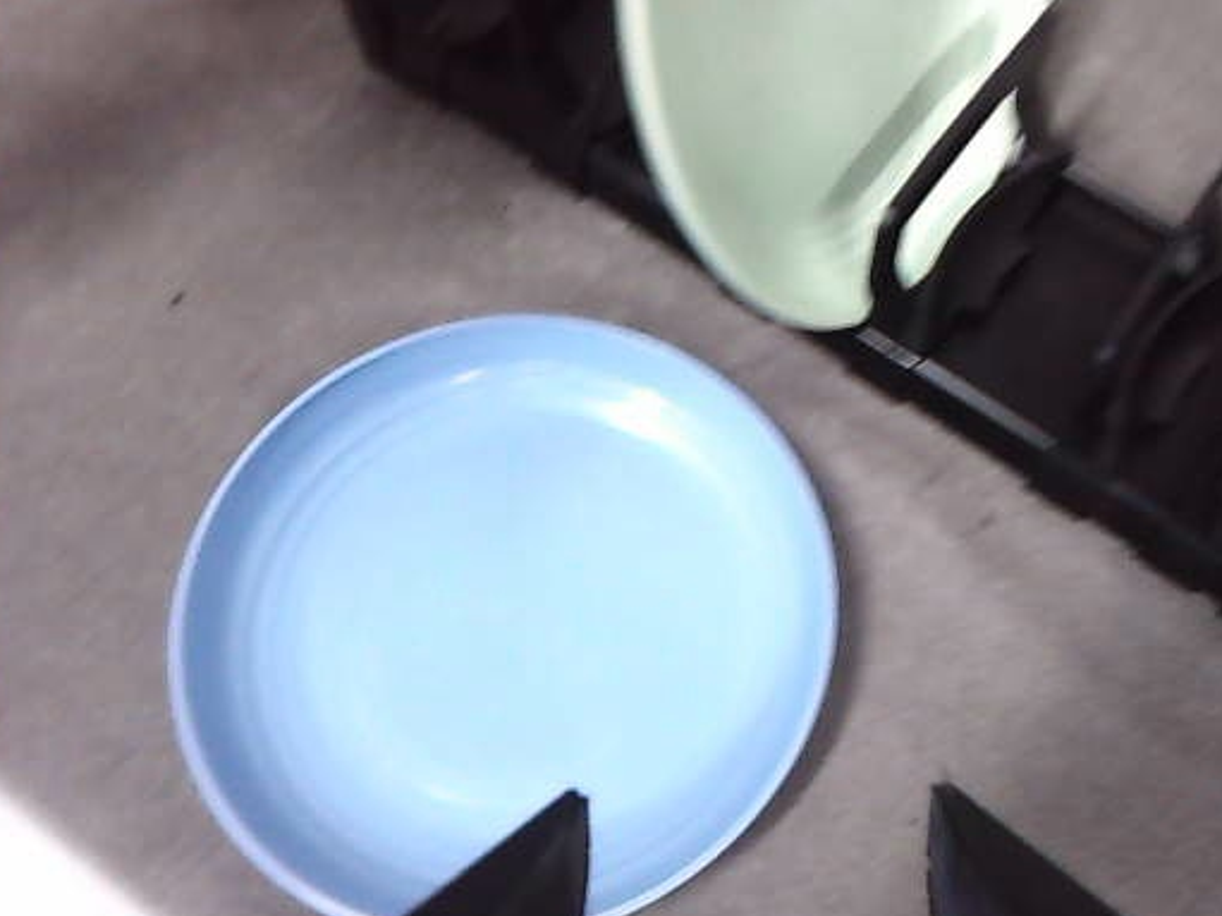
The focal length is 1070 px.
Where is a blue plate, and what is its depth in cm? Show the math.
Position in the image: (515, 568)
Edge pixels: (171, 628), (836, 614)
Span in pixels = √((836 − 171)² + (628 − 614)²) = 665 px
Physical span ≈ 20.2 cm
Depth = focal length × physical span / span in pixels = 1070 × 20.2 / 665 = 32.5 cm
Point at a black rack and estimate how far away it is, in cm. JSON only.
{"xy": [1206, 412], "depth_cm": 38.2}
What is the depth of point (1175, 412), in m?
0.379
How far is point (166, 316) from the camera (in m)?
0.391
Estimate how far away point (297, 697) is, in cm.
34.0
